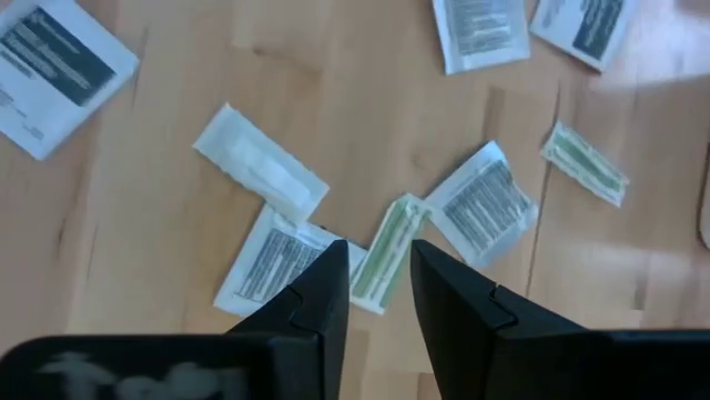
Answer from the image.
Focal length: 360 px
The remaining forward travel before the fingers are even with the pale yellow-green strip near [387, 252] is 2.5 inches.
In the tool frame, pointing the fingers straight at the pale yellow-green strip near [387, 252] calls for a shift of 0.3 inches right and 1.3 inches down.
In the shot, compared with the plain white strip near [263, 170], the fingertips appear lower.
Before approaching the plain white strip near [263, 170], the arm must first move 2.0 inches left and 0.4 inches up.
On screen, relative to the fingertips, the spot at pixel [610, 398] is lower.
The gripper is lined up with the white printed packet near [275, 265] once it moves 1.8 inches left and 1.3 inches down.
